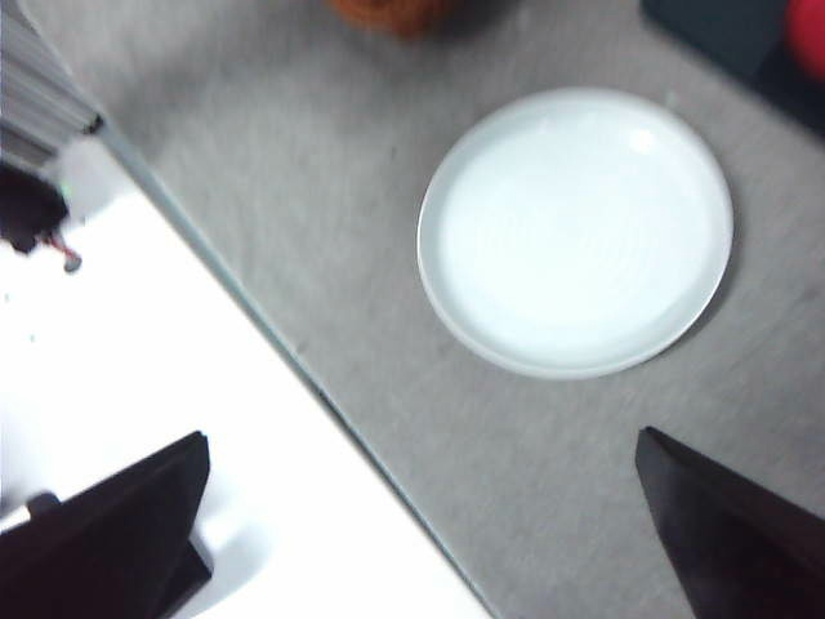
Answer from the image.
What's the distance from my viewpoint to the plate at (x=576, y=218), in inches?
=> 14.6 in
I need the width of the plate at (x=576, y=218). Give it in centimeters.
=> 18.6 cm
